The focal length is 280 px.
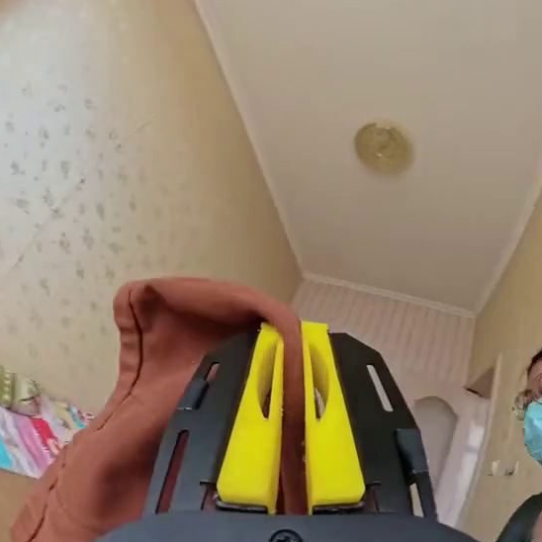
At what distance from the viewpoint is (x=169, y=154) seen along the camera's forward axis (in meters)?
1.934

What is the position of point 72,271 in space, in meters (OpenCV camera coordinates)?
(-1.182, -0.049, 1.454)

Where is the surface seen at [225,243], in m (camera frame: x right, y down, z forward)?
(-0.411, -0.252, 2.562)

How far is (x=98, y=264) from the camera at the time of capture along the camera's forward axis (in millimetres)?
1595

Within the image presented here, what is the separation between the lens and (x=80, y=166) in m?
1.415

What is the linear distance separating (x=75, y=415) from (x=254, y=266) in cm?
212.5

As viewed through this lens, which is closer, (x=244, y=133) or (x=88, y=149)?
(x=88, y=149)

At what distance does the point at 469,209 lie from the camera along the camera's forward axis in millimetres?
2038

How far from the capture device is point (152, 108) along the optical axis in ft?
5.669

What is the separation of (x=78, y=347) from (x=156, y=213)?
1.040 metres

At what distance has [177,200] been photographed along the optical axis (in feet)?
6.769

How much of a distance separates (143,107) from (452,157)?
2252 mm

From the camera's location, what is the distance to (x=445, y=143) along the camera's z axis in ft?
5.870

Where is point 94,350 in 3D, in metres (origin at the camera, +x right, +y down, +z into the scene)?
(-1.167, 0.463, 1.582)

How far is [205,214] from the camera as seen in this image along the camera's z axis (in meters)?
2.318

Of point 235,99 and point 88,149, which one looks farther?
point 235,99

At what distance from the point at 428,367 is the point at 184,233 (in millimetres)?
2715

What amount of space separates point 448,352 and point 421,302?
0.731m

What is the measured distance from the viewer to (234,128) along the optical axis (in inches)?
96.67

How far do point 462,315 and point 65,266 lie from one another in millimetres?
3788
